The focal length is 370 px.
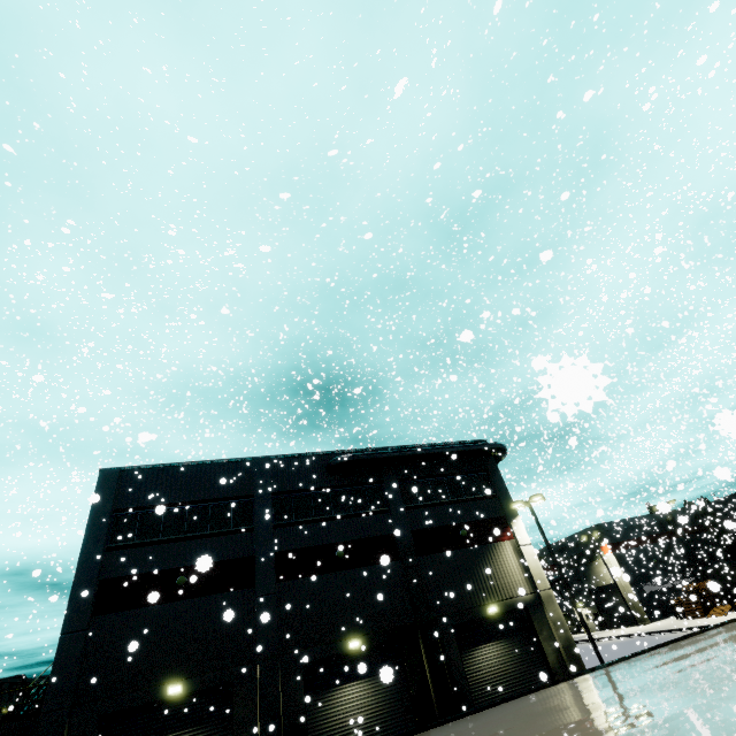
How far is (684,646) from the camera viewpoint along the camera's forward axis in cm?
337

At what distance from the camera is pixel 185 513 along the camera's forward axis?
20109 mm

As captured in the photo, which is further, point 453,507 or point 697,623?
point 697,623

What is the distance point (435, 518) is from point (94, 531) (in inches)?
732

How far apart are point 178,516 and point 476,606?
1709 centimetres

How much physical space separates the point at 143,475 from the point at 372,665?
15.6 meters

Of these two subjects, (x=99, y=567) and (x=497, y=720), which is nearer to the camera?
(x=497, y=720)

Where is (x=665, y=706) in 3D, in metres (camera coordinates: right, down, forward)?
(1.63, 1.86, 2.02)

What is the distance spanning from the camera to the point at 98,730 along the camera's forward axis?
14.4m

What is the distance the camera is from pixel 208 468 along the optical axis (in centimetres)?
2180

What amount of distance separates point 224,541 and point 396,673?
10853 mm

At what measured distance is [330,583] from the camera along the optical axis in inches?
772

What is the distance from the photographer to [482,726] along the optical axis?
8.31 ft

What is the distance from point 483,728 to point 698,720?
4.33 feet

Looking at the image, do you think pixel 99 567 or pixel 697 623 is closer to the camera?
pixel 99 567

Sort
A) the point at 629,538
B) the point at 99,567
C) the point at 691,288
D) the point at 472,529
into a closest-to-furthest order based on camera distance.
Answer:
the point at 691,288, the point at 99,567, the point at 472,529, the point at 629,538

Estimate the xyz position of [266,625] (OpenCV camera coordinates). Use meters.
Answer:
(-4.88, 12.33, 17.66)

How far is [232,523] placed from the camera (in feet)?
66.8

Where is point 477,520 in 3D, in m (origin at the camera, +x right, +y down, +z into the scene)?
(7.15, 9.92, 23.97)

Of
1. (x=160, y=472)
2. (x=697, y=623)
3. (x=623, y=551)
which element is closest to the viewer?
(x=623, y=551)

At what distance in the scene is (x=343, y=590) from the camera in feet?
64.1

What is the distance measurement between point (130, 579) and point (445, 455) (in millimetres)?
18700

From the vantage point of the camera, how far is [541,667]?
1989 cm
